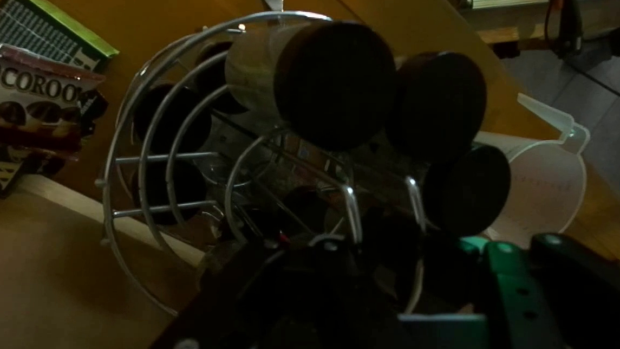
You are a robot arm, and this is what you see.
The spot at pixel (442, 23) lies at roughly 46.4 cm from the camera.
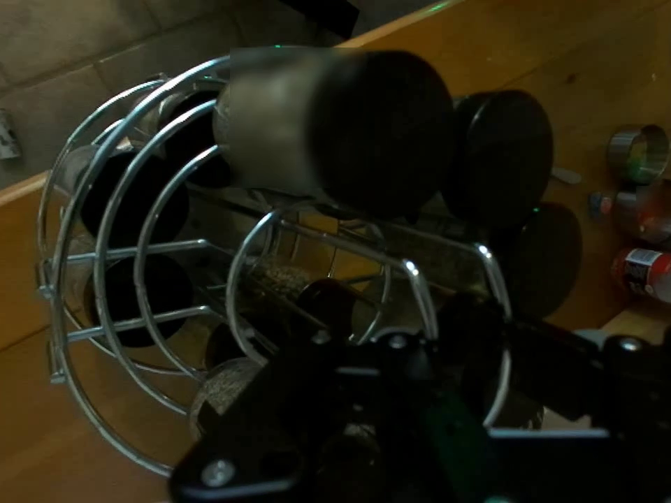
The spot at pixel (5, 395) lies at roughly 35.4 cm from the camera.
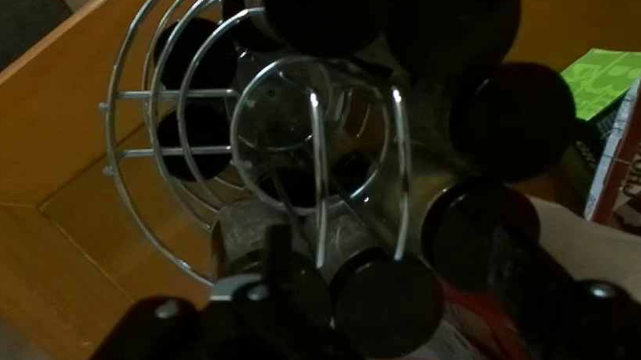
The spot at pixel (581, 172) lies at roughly 43.0 cm from the camera.
